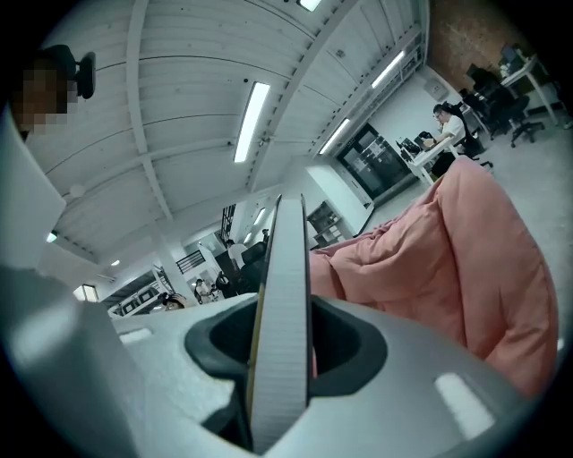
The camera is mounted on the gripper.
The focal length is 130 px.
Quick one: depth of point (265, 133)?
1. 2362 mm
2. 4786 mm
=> 1
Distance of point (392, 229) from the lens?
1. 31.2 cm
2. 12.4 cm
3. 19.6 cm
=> 1
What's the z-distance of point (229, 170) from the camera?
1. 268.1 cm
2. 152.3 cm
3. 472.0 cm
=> 1
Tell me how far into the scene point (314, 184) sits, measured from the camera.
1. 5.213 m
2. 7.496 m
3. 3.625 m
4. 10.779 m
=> 3
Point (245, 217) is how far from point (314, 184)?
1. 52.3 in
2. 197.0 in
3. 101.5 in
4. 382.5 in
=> 3
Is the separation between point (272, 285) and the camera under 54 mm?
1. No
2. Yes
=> 1
